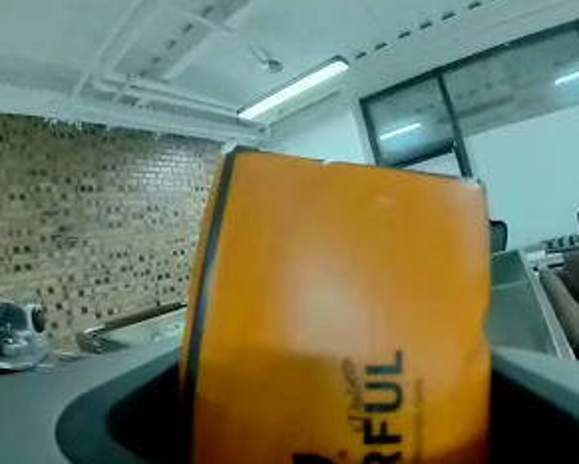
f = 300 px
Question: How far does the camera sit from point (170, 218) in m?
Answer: Around 2.59 m.

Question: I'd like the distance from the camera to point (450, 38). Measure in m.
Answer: About 2.02 m from the camera.

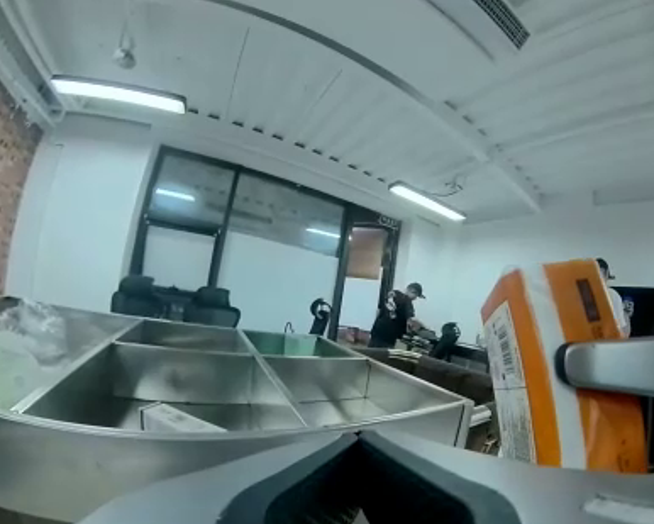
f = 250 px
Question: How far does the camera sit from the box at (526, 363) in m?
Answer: Around 0.13 m.

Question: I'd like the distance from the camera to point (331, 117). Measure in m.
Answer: About 2.21 m from the camera.

